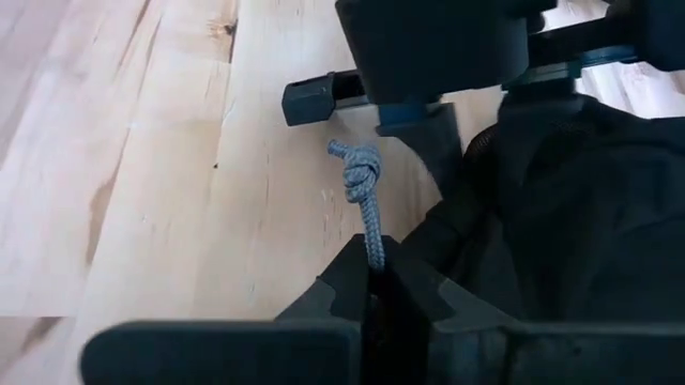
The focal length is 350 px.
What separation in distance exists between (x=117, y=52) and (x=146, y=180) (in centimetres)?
7.3

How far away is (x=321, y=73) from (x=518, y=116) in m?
0.118

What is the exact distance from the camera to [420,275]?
0.250 ft

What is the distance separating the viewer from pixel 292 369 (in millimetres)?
34

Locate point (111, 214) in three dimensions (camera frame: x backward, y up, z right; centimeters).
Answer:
(-15.0, -0.9, -10.1)

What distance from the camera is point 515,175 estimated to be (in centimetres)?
17.0

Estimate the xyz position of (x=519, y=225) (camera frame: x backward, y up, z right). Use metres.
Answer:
(-0.184, -0.017, 0.095)

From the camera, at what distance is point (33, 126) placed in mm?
154

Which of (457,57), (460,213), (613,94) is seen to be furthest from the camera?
(613,94)

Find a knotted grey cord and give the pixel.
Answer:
(364, 187)

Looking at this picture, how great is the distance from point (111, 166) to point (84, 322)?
0.067 m

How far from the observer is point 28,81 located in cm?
15.9

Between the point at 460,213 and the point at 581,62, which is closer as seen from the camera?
the point at 581,62

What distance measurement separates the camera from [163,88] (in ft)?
0.593

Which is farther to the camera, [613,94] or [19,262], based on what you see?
[613,94]

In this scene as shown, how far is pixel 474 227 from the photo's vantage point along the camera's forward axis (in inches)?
7.14

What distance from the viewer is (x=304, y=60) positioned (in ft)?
0.701

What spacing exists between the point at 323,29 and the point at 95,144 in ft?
0.493
